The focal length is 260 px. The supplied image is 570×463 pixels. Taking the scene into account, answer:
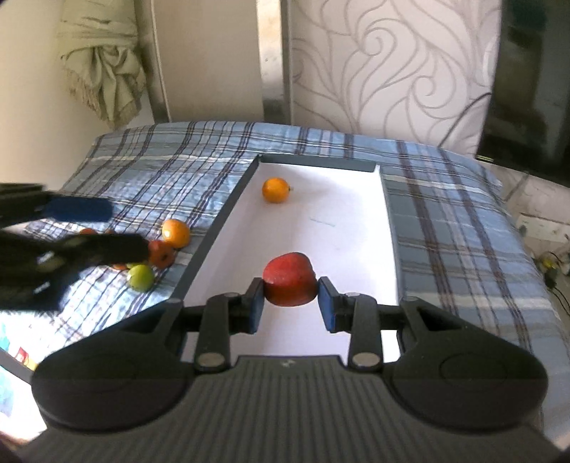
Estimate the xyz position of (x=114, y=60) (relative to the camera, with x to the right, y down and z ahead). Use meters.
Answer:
(-0.441, -0.402, 0.469)

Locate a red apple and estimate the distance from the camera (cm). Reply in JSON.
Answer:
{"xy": [290, 280], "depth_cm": 13.8}

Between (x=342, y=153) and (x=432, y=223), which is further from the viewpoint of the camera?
(x=342, y=153)

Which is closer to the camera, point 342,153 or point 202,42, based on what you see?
point 342,153

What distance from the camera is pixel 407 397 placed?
0.131 feet

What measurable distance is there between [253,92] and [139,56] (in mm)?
344

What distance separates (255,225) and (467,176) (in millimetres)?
377

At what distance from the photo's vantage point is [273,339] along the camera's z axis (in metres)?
0.20

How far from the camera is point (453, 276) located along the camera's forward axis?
24.2cm

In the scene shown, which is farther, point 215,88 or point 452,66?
point 215,88

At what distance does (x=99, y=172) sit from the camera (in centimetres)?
46.0

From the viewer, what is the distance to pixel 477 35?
14.62 inches

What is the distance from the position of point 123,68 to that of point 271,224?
594 mm

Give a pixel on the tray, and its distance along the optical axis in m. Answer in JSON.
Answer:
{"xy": [230, 216], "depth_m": 0.287}

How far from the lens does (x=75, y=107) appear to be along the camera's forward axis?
489 mm

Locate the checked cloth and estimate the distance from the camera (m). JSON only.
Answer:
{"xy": [445, 199], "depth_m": 0.348}

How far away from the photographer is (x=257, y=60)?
0.52m

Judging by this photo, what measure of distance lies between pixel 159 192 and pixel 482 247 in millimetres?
473

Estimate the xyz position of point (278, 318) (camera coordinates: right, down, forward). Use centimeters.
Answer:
(-0.9, 8.5, 21.5)

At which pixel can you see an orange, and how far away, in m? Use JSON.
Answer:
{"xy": [275, 190], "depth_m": 0.332}

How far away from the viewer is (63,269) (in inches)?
3.38
